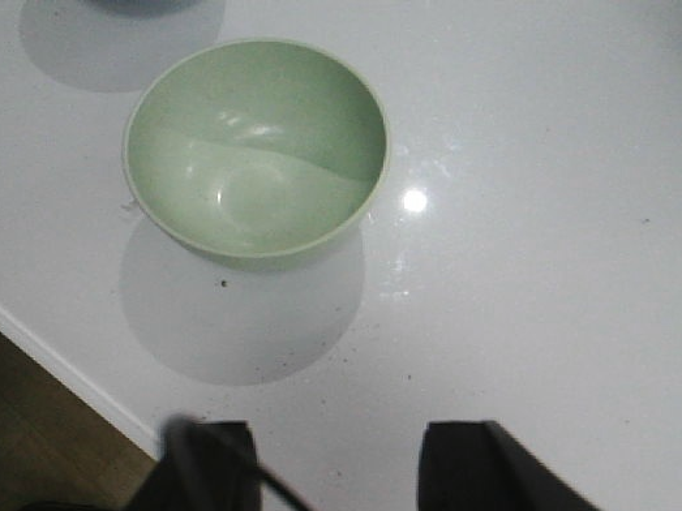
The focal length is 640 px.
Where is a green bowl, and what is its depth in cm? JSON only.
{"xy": [256, 142], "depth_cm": 37.4}
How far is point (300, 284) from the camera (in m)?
0.355
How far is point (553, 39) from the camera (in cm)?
43.0
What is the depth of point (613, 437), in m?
0.323
